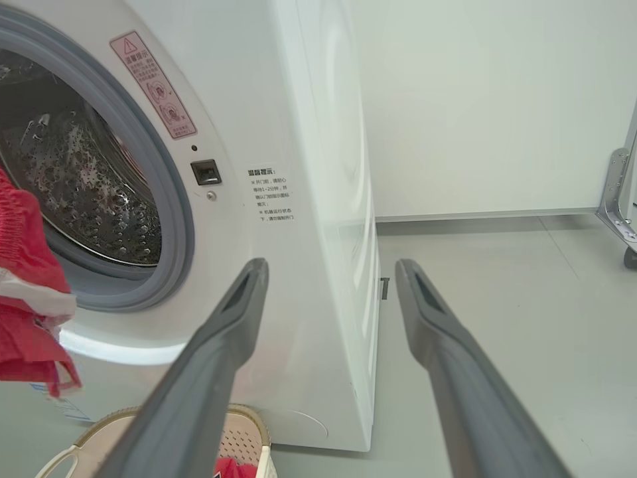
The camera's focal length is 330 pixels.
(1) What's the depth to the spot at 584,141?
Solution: 25.9 in.
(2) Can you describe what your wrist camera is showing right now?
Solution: A white front-loading washing machine stands on a pale floor with its round opening showing a shiny metal drum. Red and white fabric hangs in front of the opening at the left, and a light-coloured basket with something red inside sits below. Your two grey gripper fingers reach in from the bottom, with a plain white surface behind.
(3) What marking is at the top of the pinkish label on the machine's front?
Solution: A triangular warning symbol.
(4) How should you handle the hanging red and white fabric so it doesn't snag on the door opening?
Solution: Grip it firmly and move slowly.
